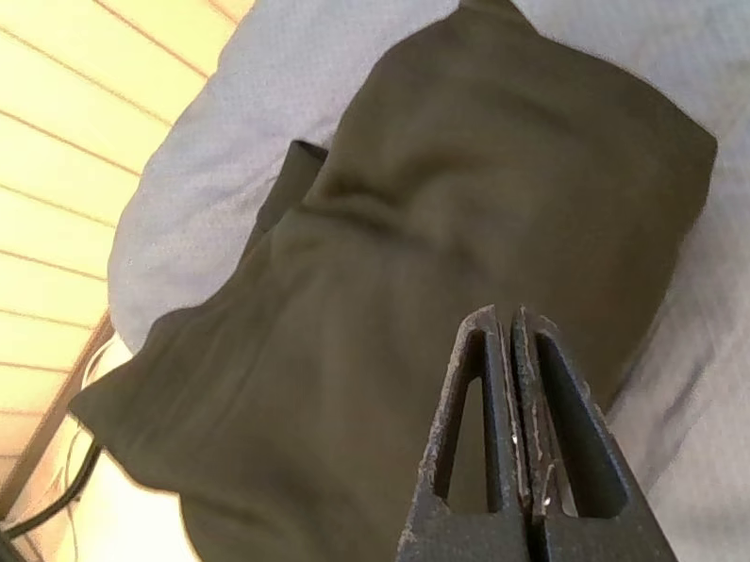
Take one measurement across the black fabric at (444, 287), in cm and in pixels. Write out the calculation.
Physical size ≈ 31.1 cm
Edge pixels: (201, 558), (634, 77)
Size in pixels = √((634 − 201)² + (558 − 77)²) = 647 px
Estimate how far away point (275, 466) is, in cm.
29.4
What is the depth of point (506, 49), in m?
0.285
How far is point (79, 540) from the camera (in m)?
1.413
